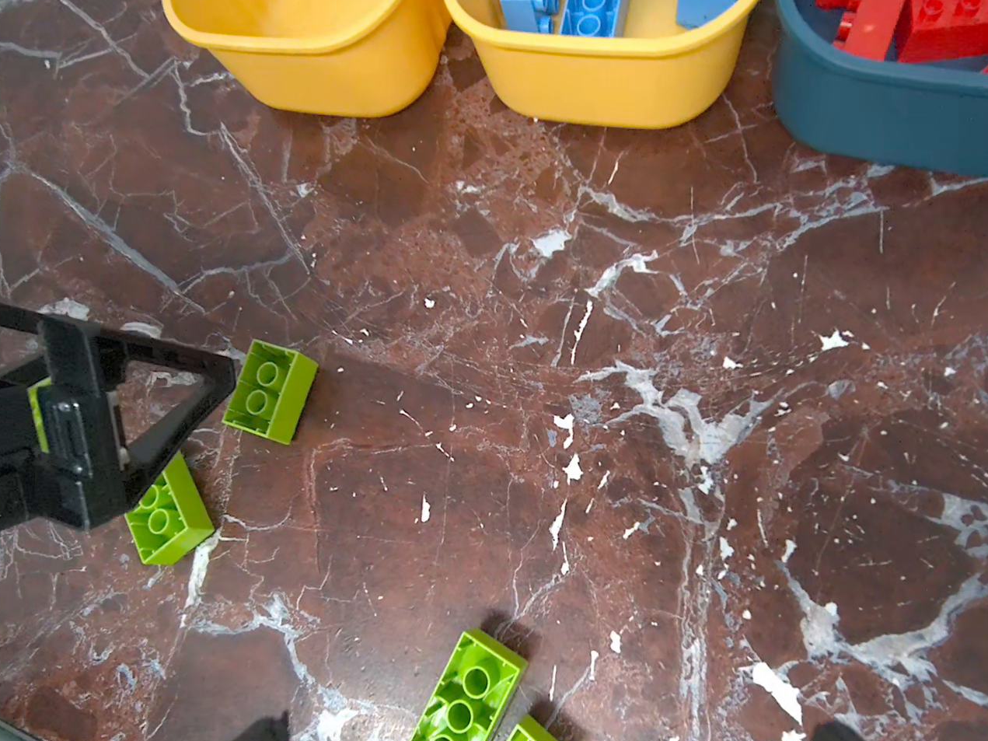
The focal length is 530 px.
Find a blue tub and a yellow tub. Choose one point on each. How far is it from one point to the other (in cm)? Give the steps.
Blue tub: at (951, 119), depth ≈ 22.6 cm
Yellow tub: at (329, 44), depth ≈ 27.6 cm
Offset across the image ≈ 29.4 cm
Depth offset = 27.6 - 22.6 = 5.0 cm
Total distance = √(offset across the image² + depth offset²) = √(29.4² + 5.0²) = 29.8 cm
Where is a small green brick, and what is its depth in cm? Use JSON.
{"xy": [267, 400], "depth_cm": 29.4}
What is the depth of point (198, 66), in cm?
38.6
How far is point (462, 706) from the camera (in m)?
0.247
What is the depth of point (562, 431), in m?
0.280
